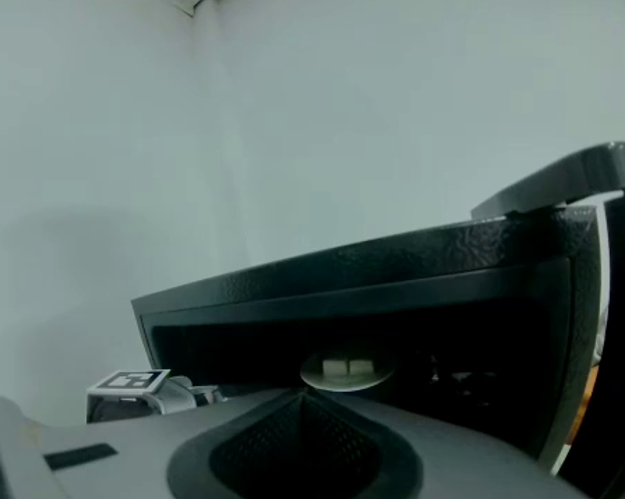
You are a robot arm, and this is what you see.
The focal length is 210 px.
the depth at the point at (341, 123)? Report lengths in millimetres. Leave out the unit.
554
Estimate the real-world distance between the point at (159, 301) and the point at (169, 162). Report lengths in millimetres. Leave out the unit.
655
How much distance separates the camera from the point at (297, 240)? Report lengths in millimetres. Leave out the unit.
610
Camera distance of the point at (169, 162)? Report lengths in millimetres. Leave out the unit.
611
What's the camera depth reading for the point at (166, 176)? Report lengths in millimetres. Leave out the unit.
597
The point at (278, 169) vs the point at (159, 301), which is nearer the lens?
point at (159, 301)
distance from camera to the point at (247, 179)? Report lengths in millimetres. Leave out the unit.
678
